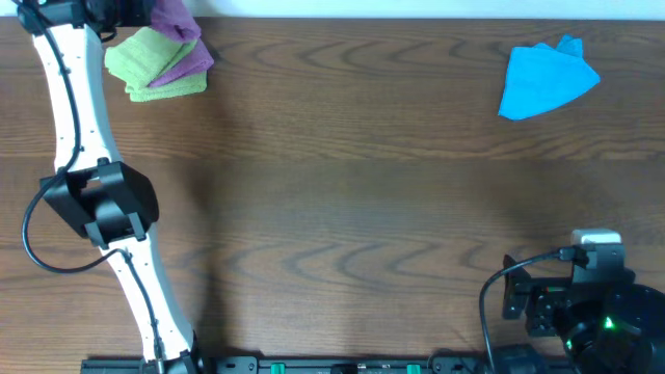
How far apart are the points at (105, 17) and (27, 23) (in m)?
0.098
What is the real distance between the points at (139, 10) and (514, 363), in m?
0.765
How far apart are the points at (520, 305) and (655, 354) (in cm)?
17.6
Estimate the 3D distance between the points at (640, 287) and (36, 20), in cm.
69.5
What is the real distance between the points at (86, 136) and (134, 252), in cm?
16.1
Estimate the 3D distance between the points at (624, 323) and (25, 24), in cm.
69.2
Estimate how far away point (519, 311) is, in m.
0.547
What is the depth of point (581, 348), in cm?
48.1
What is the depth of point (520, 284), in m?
0.526
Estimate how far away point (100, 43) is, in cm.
61.0
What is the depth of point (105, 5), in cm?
66.3
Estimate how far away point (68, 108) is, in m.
0.542
